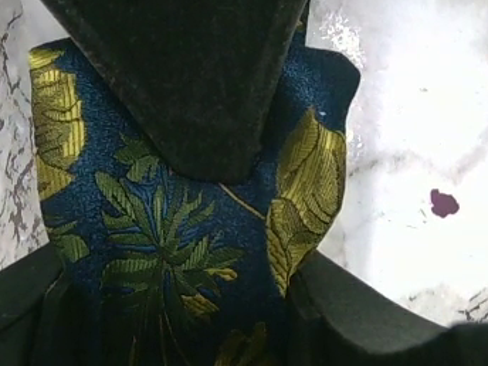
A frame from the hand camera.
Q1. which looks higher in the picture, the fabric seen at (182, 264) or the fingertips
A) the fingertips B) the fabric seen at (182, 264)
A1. A

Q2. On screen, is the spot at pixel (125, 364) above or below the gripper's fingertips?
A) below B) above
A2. A

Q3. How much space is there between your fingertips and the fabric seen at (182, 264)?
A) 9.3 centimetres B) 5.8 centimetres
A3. B

